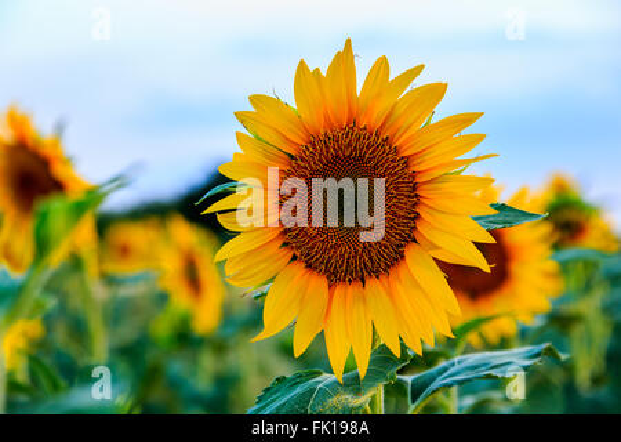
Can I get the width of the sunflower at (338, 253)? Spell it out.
Nineteen centimetres.
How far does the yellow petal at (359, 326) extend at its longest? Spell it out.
Six centimetres.
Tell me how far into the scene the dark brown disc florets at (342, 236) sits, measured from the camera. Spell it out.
Seventy centimetres.
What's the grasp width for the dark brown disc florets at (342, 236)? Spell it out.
Nine centimetres.
